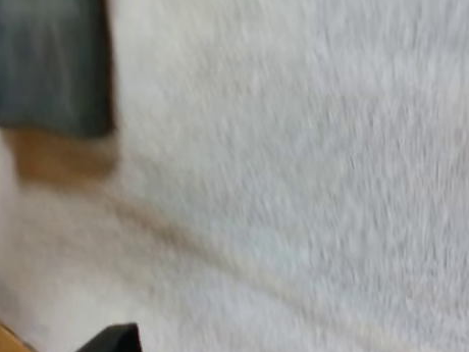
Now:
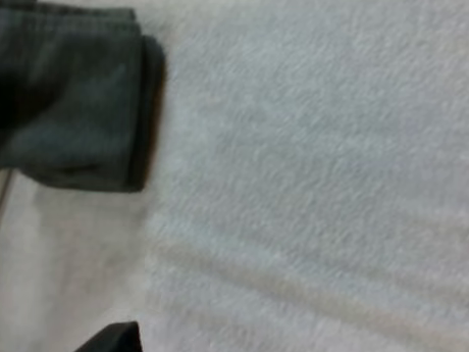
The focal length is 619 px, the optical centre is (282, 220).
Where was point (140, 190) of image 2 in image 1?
[110, 131]
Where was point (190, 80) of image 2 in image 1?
out of view
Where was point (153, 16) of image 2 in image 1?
out of view
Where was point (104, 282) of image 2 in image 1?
[97, 257]
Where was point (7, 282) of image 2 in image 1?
[1, 239]
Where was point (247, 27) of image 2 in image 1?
out of view
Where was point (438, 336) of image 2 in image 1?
out of view
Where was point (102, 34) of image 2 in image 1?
out of view
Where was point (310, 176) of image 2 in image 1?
[341, 127]
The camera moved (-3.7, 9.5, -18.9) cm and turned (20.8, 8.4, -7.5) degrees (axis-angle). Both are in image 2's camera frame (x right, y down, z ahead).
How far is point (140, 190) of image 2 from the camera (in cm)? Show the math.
Match in image 1: (110, 131)
Lens distortion: small
Without the rotation = (110, 131) rotated by (-20.8, -8.4, 7.5) degrees = (4, 330)
Shift in y = 330 - 190 = 140 px
Pixels from centre = 330 - 220 = 110 px
Depth = (focal length × move down - pixels from centre × move ahead) / shift = (619 × 9.5 - 110 × (-18.9)) / 140 = (5880.5 - (-2079)) / 140 = 7959.5 / 140 = 56.9 cm
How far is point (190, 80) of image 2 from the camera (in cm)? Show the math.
Match in image 1: out of view, so can't triangulate
Estimated depth ≈ 56.4 cm
